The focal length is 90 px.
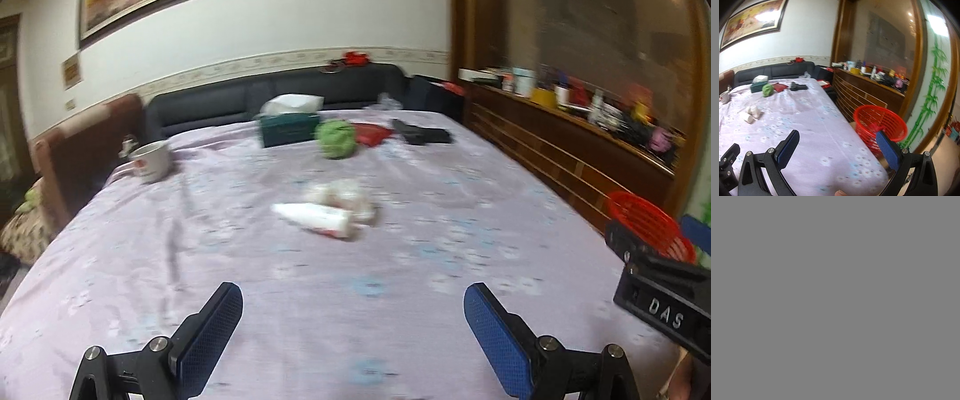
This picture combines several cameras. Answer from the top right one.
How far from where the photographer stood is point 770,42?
113.4 cm

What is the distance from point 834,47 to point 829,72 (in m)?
0.530

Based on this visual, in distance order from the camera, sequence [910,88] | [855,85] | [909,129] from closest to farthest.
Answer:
1. [910,88]
2. [909,129]
3. [855,85]

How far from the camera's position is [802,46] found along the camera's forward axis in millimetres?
1484

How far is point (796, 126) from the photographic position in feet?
0.895

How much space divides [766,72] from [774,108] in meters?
1.426

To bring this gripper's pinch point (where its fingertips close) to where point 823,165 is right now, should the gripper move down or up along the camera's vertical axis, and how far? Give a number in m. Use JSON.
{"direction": "down", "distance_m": 0.101}

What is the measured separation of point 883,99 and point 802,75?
4.545ft

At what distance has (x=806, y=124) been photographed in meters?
0.289

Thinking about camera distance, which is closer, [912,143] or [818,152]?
[818,152]

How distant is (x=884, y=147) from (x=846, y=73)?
0.994m

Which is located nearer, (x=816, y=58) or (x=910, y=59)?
(x=910, y=59)

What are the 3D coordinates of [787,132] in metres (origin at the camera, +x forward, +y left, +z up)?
(0.243, 0.152, -0.086)

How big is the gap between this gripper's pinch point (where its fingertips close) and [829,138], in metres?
0.138

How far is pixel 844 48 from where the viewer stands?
1.320 meters

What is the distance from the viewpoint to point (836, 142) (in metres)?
0.238

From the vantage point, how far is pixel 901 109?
49.2cm

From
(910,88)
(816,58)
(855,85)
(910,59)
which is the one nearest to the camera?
(910,88)

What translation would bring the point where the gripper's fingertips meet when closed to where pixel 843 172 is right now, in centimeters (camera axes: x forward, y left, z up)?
(3.3, -1.2, -11.2)

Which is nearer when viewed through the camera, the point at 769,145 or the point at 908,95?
the point at 769,145

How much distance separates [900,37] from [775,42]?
1985 millimetres

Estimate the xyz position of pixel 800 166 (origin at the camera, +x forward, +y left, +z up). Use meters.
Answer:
(0.159, 0.082, -0.139)

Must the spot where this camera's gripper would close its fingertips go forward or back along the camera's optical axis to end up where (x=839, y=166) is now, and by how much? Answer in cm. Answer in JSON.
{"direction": "forward", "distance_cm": 4.6}

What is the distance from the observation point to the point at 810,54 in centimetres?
163.1

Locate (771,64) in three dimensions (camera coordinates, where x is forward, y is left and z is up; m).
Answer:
(1.366, 1.327, 0.793)

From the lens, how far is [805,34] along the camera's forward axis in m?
1.371

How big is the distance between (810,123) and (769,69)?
5.264 ft
